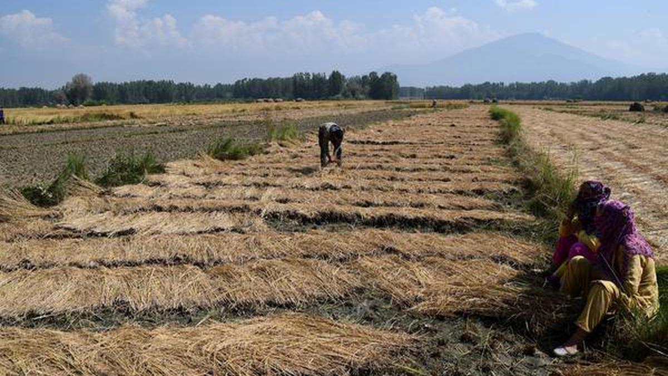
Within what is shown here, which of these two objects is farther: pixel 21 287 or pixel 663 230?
pixel 663 230

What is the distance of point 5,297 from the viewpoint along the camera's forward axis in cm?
458

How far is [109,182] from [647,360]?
8.52 m

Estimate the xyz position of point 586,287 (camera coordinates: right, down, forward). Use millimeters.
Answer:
(1988, 785, 4266)

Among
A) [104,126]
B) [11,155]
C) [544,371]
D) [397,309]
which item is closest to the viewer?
[544,371]

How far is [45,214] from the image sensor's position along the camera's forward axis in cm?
726

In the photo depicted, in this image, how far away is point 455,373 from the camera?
3.54 meters

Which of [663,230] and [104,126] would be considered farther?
[104,126]

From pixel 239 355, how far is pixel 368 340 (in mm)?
923

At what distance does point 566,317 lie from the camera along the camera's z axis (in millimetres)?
4168

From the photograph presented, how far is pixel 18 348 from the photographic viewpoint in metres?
3.69

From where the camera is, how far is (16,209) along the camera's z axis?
7.14 meters

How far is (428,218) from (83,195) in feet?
17.2

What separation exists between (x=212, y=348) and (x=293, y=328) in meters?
0.63

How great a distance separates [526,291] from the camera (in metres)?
4.56

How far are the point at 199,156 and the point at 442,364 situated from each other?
385 inches

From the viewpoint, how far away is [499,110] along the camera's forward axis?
3347 cm

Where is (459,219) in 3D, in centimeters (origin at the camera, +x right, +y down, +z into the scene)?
(161, 41, 696)

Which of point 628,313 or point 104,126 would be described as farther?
point 104,126

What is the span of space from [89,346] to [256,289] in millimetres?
1458

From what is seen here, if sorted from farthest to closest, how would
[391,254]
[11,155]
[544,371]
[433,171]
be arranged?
1. [11,155]
2. [433,171]
3. [391,254]
4. [544,371]

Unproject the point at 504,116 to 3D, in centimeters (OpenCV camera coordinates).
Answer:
(868, -363, 2756)

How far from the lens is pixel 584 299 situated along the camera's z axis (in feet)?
13.9
